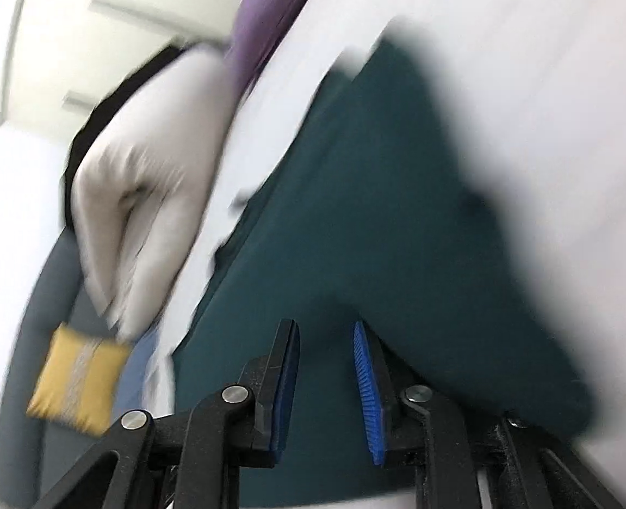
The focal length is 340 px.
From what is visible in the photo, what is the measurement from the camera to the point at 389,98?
6.09 inches

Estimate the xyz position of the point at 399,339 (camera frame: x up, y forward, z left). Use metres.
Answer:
(-0.030, 0.115, -0.031)

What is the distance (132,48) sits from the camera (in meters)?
1.583

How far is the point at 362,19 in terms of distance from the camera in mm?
228

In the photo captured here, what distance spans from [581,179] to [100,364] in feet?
4.699

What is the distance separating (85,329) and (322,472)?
4.997 feet

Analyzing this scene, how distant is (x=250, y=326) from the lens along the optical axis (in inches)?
8.98

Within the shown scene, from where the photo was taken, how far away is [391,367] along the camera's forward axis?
0.299ft

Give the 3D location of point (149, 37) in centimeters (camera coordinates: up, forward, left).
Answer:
(130.3, 156.2, 101.3)

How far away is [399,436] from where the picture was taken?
0.222ft

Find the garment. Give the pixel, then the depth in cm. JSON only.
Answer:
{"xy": [380, 232], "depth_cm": 13.8}

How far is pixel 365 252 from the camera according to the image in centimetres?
14.3

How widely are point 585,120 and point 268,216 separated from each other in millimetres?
215

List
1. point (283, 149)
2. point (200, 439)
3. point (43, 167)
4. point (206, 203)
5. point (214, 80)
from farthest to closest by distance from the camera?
point (43, 167) → point (214, 80) → point (206, 203) → point (283, 149) → point (200, 439)

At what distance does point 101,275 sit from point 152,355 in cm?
29.3

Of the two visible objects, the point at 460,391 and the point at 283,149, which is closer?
the point at 460,391

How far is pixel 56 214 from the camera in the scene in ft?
5.349

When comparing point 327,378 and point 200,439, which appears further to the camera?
point 327,378
